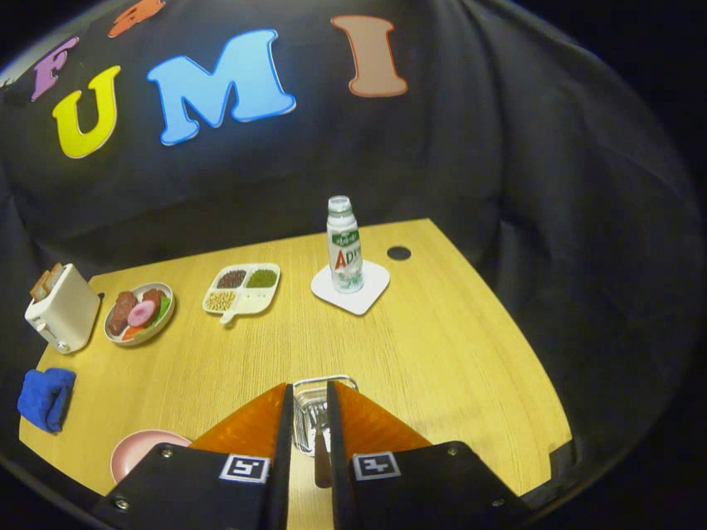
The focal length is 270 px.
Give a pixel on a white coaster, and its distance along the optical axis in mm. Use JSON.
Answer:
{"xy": [373, 295], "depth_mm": 514}

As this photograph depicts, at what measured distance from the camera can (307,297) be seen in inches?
20.94

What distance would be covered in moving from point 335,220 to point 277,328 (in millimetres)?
241

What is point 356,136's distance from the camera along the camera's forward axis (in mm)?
636

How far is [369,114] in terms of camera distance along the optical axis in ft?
2.00

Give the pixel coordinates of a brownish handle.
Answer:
(322, 464)

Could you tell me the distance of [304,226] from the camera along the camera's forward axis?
0.75 metres

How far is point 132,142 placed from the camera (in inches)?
19.10

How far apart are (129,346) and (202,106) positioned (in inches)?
26.85

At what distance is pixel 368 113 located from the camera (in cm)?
60.5

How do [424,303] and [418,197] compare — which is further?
[418,197]

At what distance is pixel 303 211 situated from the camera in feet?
2.37

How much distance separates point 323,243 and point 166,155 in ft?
1.71

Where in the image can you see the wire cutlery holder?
[324, 382]

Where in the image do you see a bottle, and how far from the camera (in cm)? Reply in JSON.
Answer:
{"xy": [344, 245], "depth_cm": 46.5}

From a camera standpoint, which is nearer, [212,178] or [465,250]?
[212,178]

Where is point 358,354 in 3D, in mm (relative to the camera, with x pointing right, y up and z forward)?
(10, -161, 407)

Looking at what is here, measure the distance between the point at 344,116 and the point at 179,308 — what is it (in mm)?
669

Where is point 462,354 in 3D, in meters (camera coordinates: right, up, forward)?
(0.180, -0.159, 0.391)

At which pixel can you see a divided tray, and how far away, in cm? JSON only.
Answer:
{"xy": [241, 289], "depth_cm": 53.9}

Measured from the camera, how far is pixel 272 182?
66.1cm

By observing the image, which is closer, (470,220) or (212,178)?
(212,178)

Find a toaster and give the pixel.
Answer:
[63, 310]
